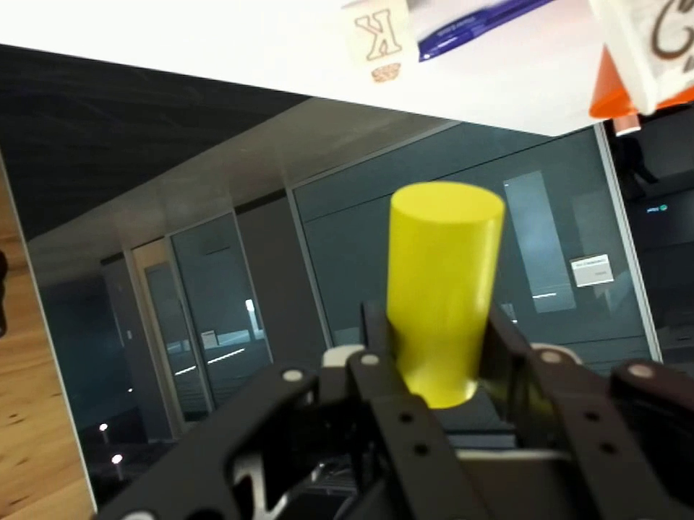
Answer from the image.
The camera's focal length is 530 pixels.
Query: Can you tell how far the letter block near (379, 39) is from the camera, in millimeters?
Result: 243 mm
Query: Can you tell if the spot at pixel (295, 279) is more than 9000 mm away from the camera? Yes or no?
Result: No
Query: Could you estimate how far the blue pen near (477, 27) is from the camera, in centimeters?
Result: 28.7 cm
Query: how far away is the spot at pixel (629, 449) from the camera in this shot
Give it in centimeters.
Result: 8.9 cm
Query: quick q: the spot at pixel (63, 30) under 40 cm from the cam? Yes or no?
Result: Yes
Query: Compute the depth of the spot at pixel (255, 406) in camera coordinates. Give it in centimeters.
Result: 10.6 cm
